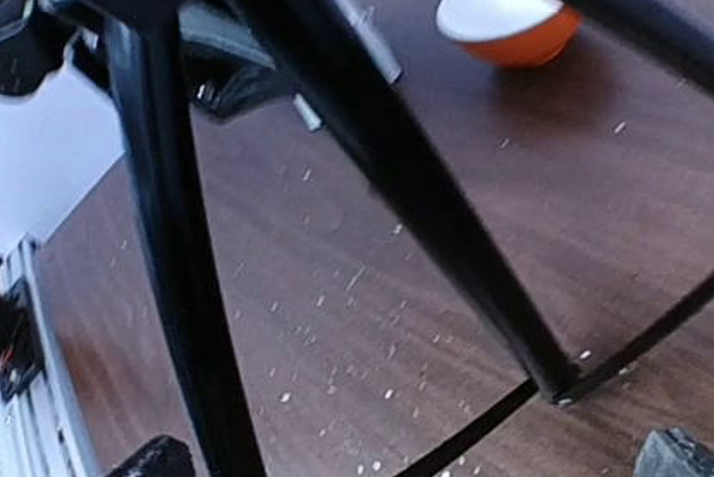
[INFO] the legs at (417, 197) observed depth: 145 millimeters
[INFO] fingertip line-up move for the legs at (417, 197): 1 millimeter to the right, then 21 millimeters up
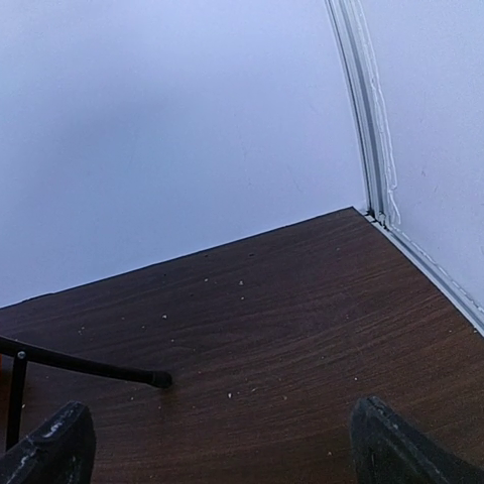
[INFO] the tripod leg at (41, 353) observed depth: 235 millimeters
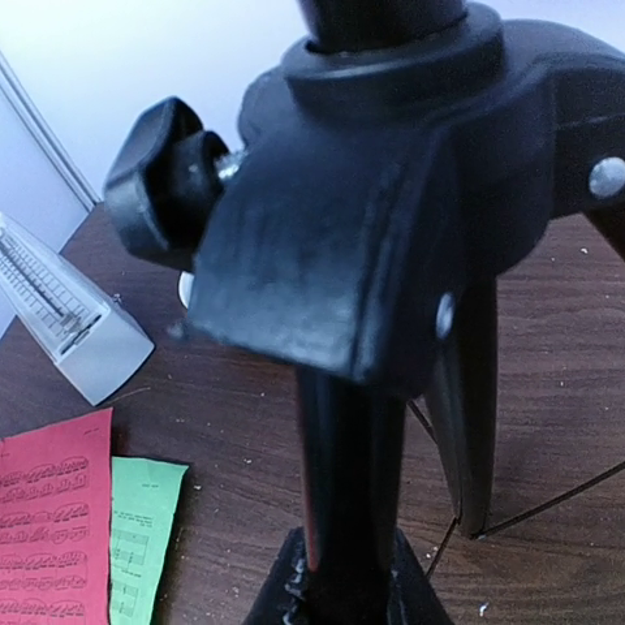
[INFO] the white metronome at (61, 327) observed depth: 362 millimeters
